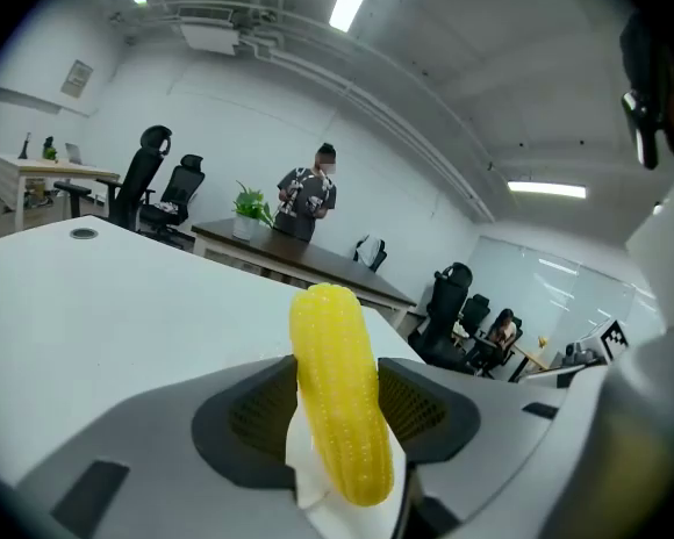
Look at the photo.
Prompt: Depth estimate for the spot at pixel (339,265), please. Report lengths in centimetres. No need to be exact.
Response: 113

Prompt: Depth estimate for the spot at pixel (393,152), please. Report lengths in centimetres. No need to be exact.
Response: 261

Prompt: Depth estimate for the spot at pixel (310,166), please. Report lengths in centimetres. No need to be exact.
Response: 237

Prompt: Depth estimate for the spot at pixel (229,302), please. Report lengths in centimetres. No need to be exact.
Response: 28

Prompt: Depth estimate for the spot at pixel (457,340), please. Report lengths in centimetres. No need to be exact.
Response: 230

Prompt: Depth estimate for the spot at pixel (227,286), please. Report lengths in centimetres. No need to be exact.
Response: 32

